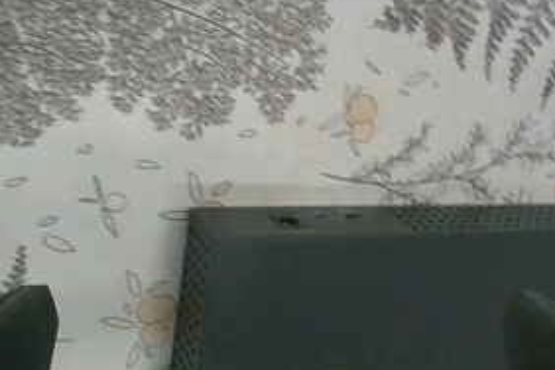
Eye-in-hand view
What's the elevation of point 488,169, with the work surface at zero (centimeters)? It's 0.0 centimeters up.
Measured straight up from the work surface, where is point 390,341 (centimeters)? Its height is 2.6 centimeters.
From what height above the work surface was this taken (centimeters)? The camera is at 21.4 centimeters.
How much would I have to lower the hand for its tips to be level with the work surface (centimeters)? The tips are 9.7 centimeters up.
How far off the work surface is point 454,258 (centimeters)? Its height is 2.5 centimeters.
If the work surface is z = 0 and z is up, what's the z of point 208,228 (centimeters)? It's 1.7 centimeters up.
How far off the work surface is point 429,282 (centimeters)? Its height is 2.6 centimeters.
